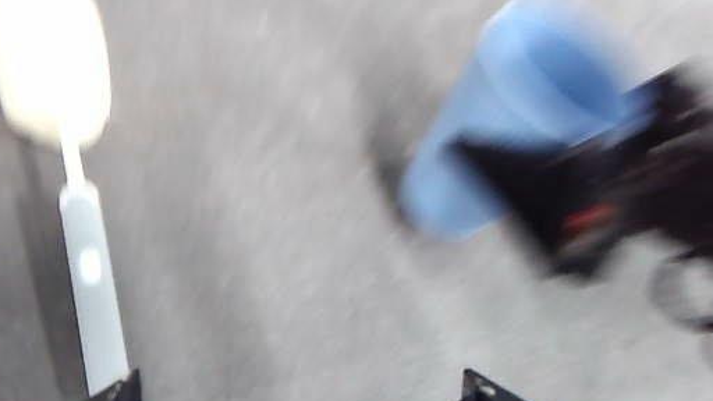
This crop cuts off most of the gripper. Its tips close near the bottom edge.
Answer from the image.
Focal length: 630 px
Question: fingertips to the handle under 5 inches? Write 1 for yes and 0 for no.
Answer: 0

